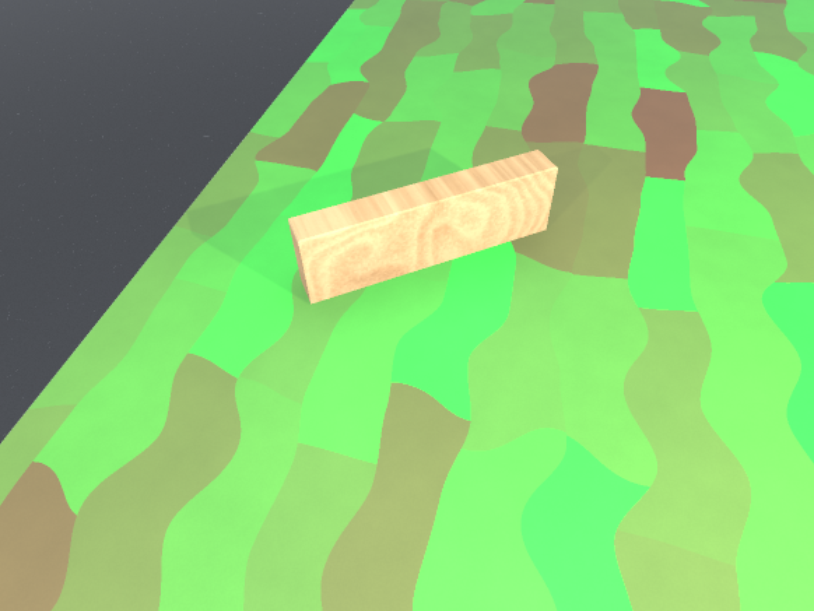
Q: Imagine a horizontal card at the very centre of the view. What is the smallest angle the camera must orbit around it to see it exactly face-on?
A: ~41 deg.
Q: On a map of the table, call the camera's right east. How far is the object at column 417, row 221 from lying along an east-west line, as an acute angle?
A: ~23 deg.
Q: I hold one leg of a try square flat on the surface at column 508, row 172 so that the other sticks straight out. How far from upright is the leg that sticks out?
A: ~1 deg.
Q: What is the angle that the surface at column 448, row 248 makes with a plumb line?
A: ~0 deg.
